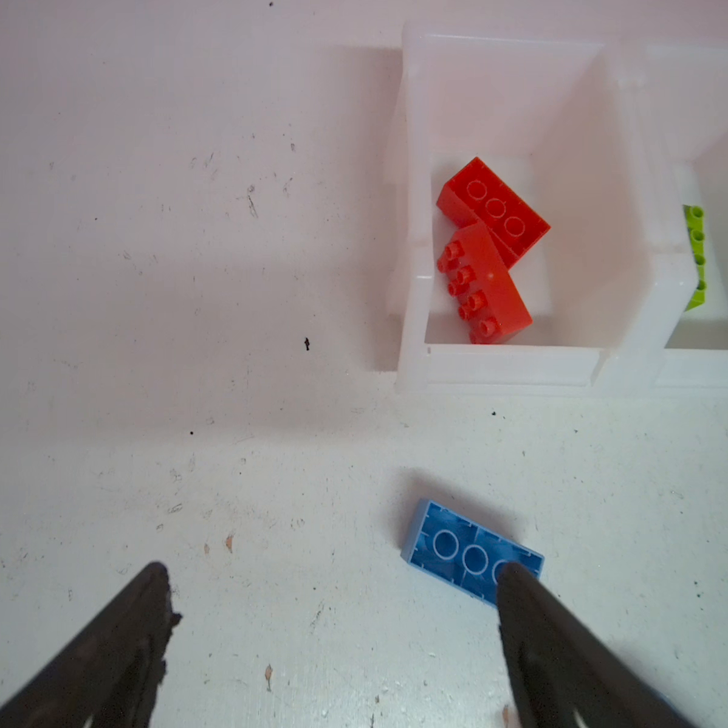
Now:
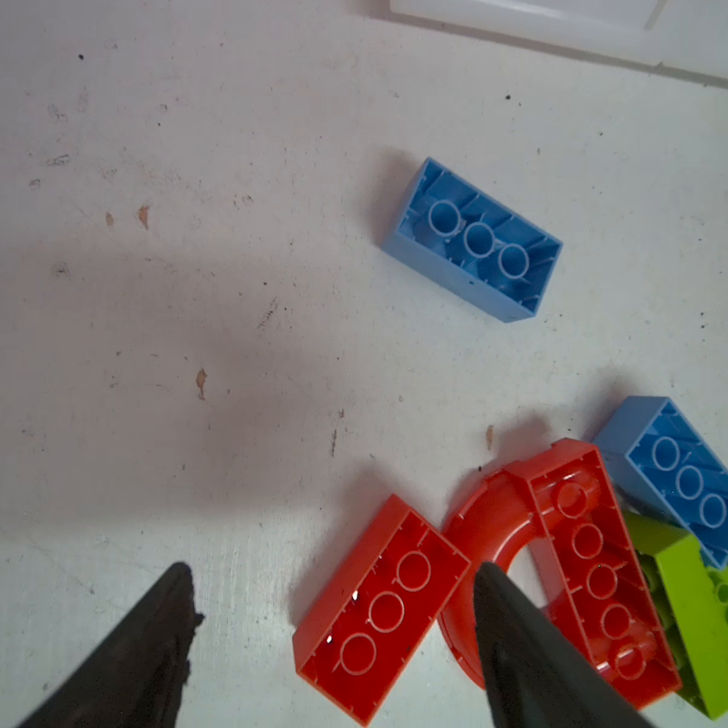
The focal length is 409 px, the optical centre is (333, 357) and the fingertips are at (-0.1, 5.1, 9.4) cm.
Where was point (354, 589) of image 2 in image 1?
out of view
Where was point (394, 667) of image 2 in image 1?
out of view
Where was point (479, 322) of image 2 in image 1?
[487, 608]
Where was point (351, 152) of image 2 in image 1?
[375, 474]
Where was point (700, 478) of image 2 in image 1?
out of view
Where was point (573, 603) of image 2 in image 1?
out of view
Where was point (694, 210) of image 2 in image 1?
[671, 486]
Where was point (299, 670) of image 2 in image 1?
out of view
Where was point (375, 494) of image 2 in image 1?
out of view
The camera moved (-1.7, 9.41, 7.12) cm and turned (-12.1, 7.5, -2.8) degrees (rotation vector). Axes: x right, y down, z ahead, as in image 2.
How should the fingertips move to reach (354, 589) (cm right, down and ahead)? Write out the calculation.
Same point in image 1: out of view, so can't triangulate
Depth ~ 14.5 cm
Right of the camera ~ 0.8 cm
Down from the camera ~ 7.7 cm
Offset = (right, down, depth) - fingertips = (0.8, 7.7, 14.5) - (-0.1, 5.1, 9.4) = (0.9, 2.6, 5.1) cm
Between the fingers? no
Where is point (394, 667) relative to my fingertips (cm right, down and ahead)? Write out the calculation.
Same point in image 1: out of view, so can't triangulate
Depth ~ 14.4 cm
Right of the camera ~ 2.2 cm
Down from the camera ~ 10.2 cm
Offset = (right, down, depth) - fingertips = (2.2, 10.2, 14.4) - (-0.1, 5.1, 9.4) = (2.3, 5.1, 5.0) cm
Between the fingers? no
